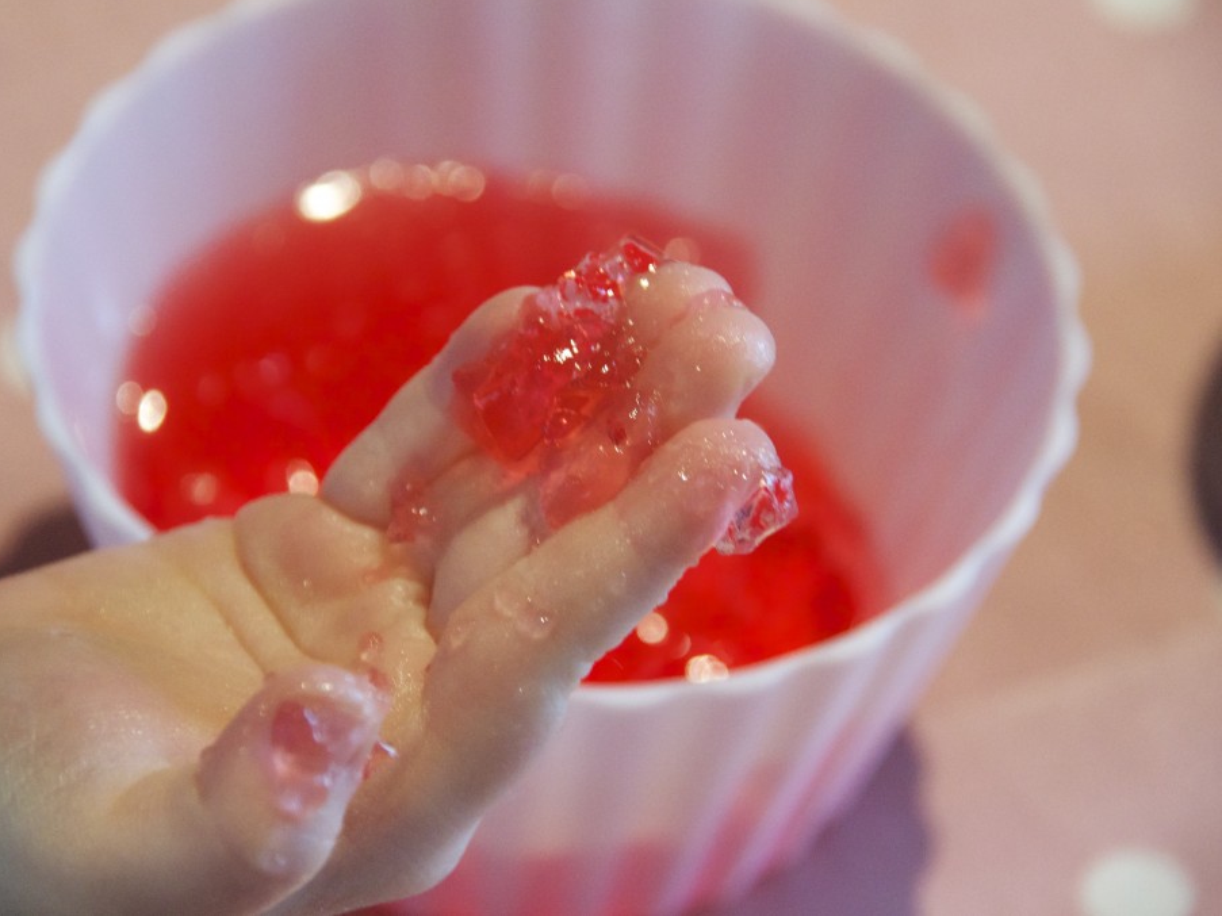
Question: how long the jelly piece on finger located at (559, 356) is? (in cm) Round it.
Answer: 3

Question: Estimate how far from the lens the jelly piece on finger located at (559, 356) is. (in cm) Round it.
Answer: 23

